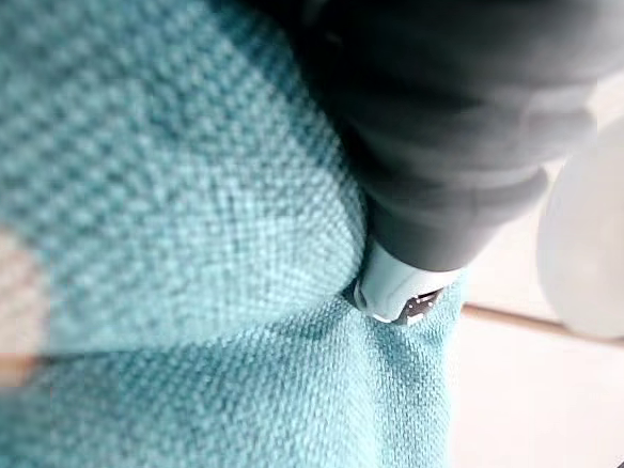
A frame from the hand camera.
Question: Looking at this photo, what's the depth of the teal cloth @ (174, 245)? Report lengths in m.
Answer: 0.062

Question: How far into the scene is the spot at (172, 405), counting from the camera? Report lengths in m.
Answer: 0.063

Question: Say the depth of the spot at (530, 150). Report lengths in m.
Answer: 0.060

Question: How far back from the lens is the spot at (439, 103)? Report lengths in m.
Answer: 0.055

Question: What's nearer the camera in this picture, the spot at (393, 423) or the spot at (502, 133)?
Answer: spot at (502, 133)

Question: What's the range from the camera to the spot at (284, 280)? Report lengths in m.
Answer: 0.070

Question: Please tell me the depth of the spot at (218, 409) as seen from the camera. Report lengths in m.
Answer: 0.065

